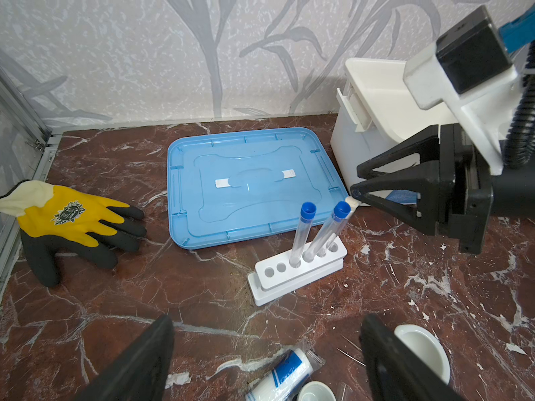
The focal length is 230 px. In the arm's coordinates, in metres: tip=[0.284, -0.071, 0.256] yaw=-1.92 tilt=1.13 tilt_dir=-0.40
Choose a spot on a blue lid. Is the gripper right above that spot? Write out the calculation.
Blue lid: at (242, 178)
Going straight down, the gripper lands at: (245, 369)
Error right in the image ≈ -0.021 m
Error up in the image ≈ 0.294 m
Image right, in the arm's axes = (cos(yaw), sin(yaw)) = (cos(-1.92), sin(-1.92)) = (-0.342, -0.940)
Image up, in the arm's axes = (-sin(yaw), cos(yaw)) = (0.940, -0.342)
Move = error right · image right + error up · image up = -0.021 · (-0.342, -0.940) + 0.294 · (0.940, -0.342) = (0.284, -0.081) m
Target = tip + move = (0.284, -0.071) + (0.284, -0.081) = (0.568, -0.152) m
Distance to move = √(0.284² + (-0.081)²) = 0.295 m
Lined up (within 0.02 m)? 0.295 ≥ 0.02, so no
